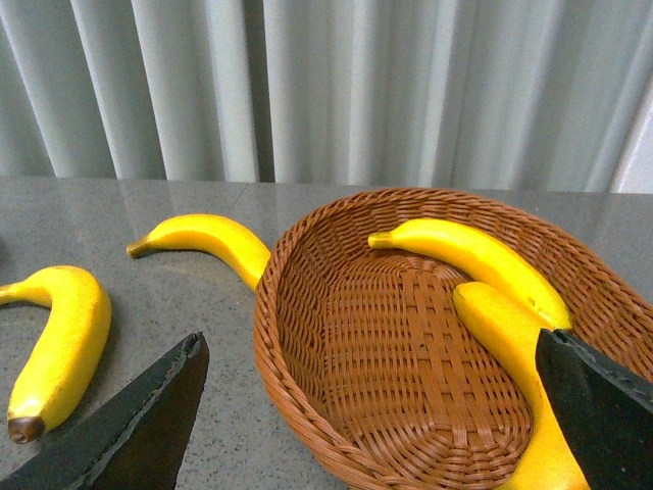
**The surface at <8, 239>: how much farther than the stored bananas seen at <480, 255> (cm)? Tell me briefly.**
11.5 cm, approximately.

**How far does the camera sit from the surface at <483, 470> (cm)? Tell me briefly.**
Roughly 22.3 cm.

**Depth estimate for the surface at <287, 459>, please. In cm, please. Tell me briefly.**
Roughly 23.9 cm.

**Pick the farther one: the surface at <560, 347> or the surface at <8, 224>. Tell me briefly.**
Looks like the surface at <8, 224>.

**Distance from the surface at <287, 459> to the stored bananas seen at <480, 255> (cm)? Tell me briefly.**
About 23.1 cm.

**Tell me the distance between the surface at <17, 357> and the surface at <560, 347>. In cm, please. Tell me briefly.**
About 36.8 cm, straight-line.

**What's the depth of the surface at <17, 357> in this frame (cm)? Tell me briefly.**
30.8 cm from the camera.

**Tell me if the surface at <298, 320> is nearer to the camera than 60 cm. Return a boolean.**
True

